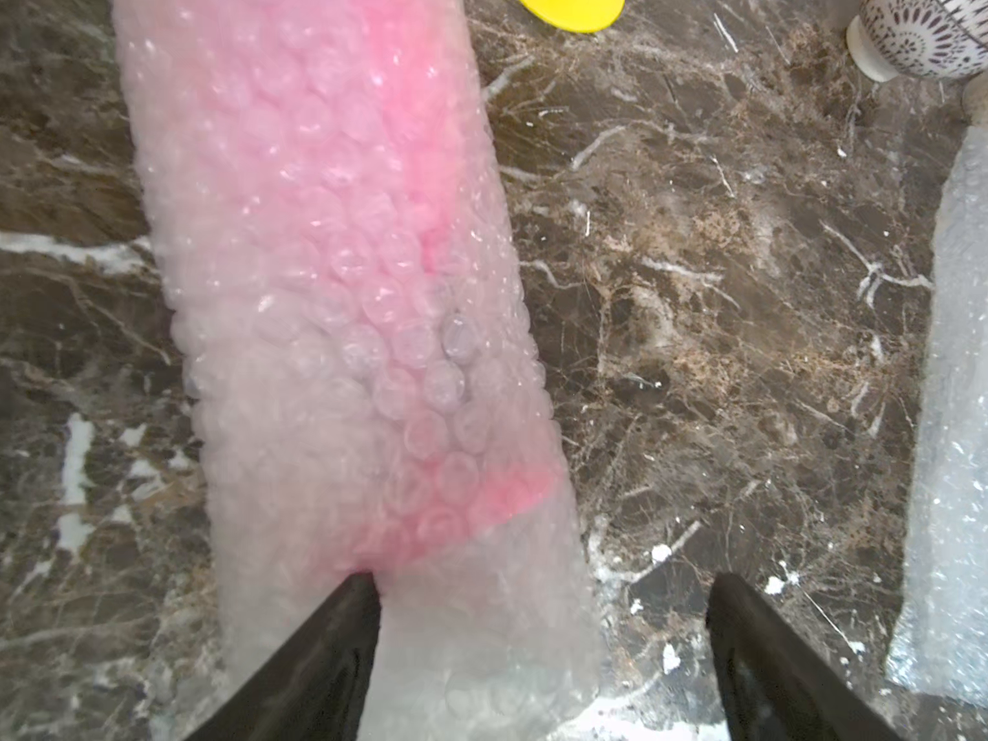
Prompt: Is my hand nearer to the white perforated bowl at [943, 20] or to the bubble wrap tube at [317, 163]? Answer in a sentence.
Response: Of the white perforated bowl at [943, 20] and the bubble wrap tube at [317, 163], the one the claw is nearest to is the bubble wrap tube.

